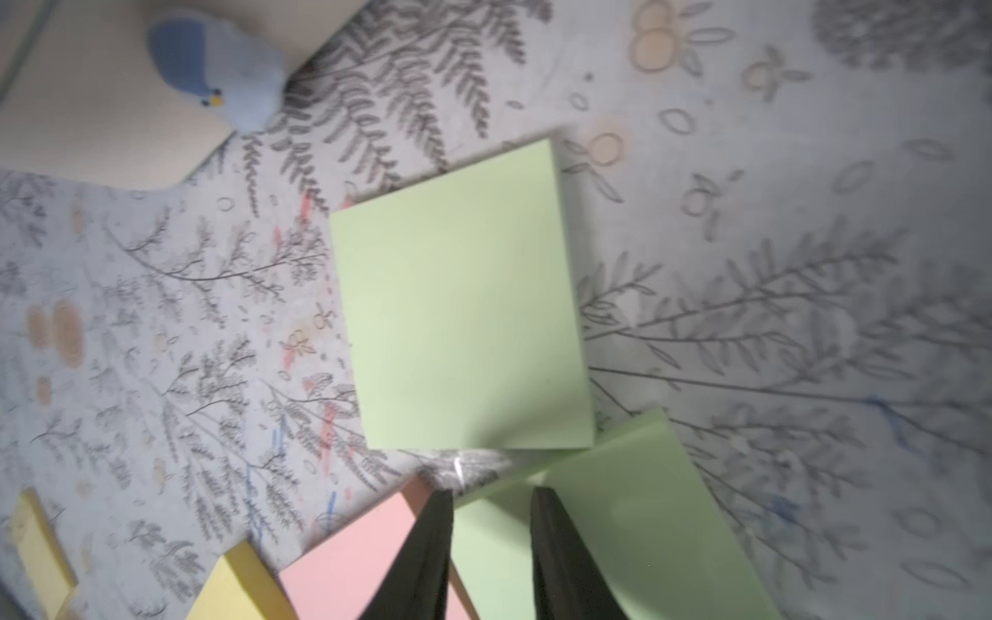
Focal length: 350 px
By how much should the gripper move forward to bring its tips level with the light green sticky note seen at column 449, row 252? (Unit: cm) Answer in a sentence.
Looking down the gripper's axis, the fingertips are behind the light green sticky note seen at column 449, row 252 by 3.7 cm.

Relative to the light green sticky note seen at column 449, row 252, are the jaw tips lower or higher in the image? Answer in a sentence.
The jaw tips are lower in the image.

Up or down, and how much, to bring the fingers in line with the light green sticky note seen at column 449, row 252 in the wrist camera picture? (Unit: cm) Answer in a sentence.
In gripper coordinates, the vertical delta from the gripper's pointing axis to the light green sticky note seen at column 449, row 252 is 5.6 cm up.

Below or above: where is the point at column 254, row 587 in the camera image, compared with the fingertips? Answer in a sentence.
In the camera image, the point at column 254, row 587 is below the fingertips.

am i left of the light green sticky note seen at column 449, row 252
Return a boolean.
False

